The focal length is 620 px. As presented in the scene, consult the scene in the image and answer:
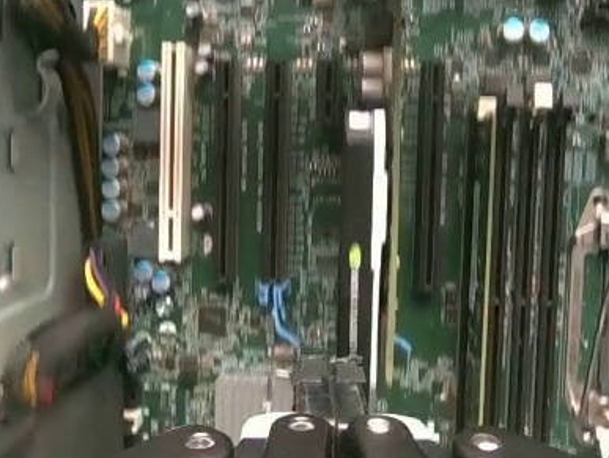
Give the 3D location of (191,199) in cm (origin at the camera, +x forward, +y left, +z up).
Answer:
(25.6, 4.7, 1.3)

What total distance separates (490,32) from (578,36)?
1.34 inches

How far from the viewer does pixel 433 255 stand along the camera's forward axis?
0.249 meters

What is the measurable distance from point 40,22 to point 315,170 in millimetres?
116

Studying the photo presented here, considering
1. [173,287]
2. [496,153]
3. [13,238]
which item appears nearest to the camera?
[13,238]

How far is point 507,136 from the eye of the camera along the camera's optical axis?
0.239m

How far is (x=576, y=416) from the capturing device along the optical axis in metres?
0.252

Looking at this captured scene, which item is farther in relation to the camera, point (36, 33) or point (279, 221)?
point (279, 221)

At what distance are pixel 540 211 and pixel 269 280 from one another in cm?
11.1

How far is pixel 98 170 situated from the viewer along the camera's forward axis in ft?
0.831

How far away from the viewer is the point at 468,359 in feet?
0.834

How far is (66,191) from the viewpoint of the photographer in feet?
0.799

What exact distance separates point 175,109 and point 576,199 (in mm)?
162

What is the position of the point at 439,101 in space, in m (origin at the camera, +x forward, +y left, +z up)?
(0.239, -0.052, 0.050)

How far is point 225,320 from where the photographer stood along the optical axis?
26.1 cm

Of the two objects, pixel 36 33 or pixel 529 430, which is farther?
pixel 529 430

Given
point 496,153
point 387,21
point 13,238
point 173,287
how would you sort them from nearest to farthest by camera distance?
point 387,21
point 13,238
point 496,153
point 173,287

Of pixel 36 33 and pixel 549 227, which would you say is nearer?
pixel 36 33

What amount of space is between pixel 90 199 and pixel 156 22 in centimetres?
7.8

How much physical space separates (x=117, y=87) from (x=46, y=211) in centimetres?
6.1

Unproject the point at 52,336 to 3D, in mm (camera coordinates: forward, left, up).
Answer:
(199, 81, -34)

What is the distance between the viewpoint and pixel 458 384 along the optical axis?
25.6cm

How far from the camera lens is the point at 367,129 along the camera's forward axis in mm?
170
